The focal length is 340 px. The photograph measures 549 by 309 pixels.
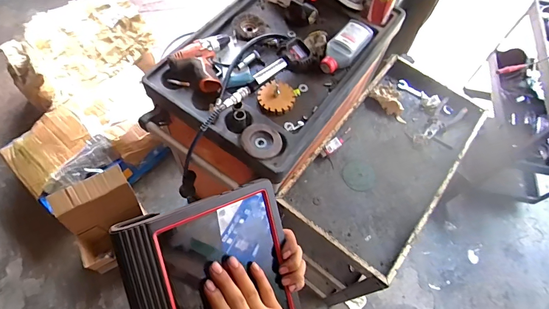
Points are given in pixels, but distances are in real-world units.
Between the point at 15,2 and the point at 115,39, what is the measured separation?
0.794m

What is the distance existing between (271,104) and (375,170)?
13.57 inches

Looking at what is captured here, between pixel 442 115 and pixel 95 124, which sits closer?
pixel 442 115

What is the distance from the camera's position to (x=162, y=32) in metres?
1.899

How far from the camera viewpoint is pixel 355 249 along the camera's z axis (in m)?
0.845

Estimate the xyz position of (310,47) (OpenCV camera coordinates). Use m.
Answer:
(0.095, -0.286, 0.916)

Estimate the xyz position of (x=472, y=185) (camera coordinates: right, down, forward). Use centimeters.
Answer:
(73.0, 11.3, 126.8)

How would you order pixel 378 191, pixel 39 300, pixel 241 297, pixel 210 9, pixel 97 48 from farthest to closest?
pixel 210 9, pixel 97 48, pixel 39 300, pixel 378 191, pixel 241 297

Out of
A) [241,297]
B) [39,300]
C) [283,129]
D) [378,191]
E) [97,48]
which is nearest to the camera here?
[241,297]

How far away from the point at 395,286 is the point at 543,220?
0.555m

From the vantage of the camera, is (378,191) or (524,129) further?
(524,129)

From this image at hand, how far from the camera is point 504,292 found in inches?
46.72

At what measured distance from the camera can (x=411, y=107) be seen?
1.019m

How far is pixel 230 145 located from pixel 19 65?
1170 mm

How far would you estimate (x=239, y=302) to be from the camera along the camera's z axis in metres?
0.403

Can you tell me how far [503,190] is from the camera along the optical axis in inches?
47.90

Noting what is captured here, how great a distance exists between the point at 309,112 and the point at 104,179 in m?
0.824

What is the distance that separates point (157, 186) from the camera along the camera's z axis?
153.2 centimetres

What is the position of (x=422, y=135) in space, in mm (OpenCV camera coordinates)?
(418, -54, 970)

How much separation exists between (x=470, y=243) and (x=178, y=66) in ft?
3.936

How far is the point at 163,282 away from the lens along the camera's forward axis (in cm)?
36.4

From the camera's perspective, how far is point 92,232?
131.2 centimetres
